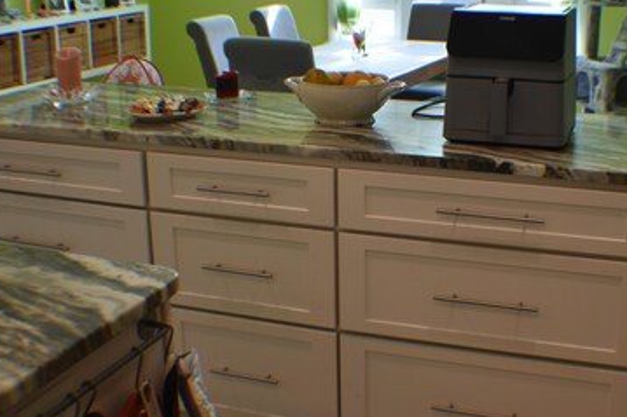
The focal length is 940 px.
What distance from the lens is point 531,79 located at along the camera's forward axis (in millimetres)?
2189

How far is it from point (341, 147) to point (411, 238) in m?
0.28

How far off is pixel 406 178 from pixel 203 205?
556mm

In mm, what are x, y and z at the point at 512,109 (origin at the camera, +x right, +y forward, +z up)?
(477, 2219, 239)

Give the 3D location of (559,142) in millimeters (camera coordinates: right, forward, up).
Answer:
(590, 2206, 159)

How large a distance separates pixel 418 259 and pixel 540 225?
312 mm

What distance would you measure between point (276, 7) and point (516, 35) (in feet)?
12.7

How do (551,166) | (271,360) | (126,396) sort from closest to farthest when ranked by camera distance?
(126,396) → (551,166) → (271,360)

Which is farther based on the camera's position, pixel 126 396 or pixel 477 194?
pixel 477 194

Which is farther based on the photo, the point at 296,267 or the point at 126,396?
the point at 296,267

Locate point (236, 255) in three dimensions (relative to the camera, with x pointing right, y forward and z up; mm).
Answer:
(-197, 2446, -122)

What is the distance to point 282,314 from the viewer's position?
95.7 inches

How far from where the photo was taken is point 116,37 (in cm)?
679

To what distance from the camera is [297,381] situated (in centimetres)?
247

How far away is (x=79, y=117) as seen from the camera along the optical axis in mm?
2656

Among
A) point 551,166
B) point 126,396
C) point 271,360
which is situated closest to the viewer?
point 126,396

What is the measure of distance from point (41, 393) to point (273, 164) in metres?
1.15

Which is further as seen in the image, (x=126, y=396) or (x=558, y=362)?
(x=558, y=362)

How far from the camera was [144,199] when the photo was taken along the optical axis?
2.50 meters

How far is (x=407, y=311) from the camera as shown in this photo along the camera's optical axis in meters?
2.30

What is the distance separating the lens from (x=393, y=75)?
4490 mm

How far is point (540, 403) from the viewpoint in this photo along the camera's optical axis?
223 cm

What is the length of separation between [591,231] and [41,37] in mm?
4672
